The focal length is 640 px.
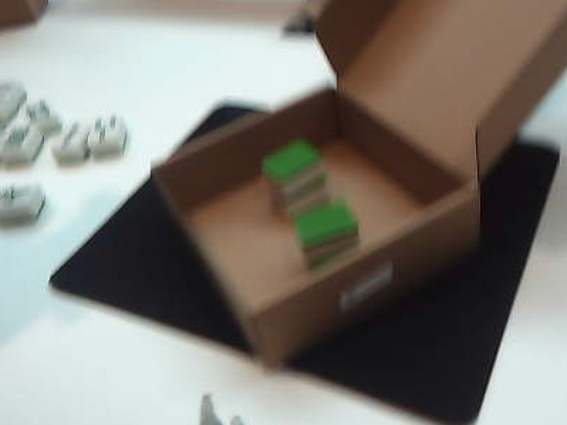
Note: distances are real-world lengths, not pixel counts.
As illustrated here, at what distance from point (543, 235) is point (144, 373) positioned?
0.31m

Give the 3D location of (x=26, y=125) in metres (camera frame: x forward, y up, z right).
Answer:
(0.729, 0.098, -0.290)

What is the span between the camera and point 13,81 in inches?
34.52

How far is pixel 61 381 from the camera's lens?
0.48m

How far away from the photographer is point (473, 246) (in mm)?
485

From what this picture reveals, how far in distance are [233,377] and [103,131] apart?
13.81 inches

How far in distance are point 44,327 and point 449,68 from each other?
386 mm

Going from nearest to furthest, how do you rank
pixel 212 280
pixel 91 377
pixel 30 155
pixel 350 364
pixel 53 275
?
pixel 350 364, pixel 91 377, pixel 212 280, pixel 53 275, pixel 30 155

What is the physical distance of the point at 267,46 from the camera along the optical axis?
814 mm

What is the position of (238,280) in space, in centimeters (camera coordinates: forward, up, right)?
(51.1, -5.4, -3.6)

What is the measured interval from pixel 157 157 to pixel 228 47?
0.753 ft

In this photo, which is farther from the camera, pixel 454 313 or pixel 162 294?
pixel 162 294

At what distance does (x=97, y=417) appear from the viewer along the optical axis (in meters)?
0.45

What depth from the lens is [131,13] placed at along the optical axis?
983 millimetres

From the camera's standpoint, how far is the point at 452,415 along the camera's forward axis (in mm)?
397

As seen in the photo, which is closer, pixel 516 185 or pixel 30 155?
pixel 516 185

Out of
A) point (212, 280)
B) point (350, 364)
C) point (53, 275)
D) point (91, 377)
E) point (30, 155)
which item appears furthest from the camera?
point (30, 155)

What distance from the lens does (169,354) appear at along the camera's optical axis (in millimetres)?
477

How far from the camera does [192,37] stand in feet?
2.87

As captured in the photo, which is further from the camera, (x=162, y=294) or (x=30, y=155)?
(x=30, y=155)

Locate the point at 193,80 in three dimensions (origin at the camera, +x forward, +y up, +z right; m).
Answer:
(0.783, 0.162, -0.109)

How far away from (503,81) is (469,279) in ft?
0.49

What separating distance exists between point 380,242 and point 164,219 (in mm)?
239
